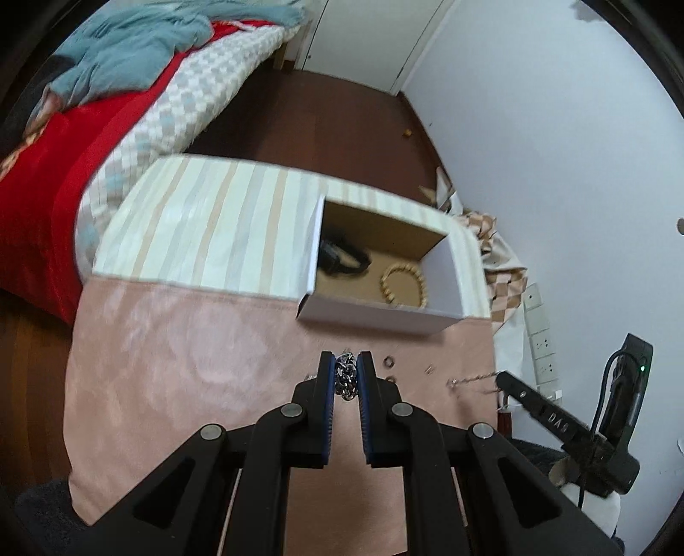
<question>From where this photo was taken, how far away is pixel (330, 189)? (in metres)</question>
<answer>0.386</answer>
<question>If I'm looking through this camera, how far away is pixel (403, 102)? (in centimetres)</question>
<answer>179.5</answer>
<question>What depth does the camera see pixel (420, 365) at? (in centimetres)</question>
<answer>30.9</answer>
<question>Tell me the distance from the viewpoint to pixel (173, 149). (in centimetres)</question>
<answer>35.2</answer>
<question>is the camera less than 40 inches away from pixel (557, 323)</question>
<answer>yes</answer>
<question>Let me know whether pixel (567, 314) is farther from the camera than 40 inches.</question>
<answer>no</answer>
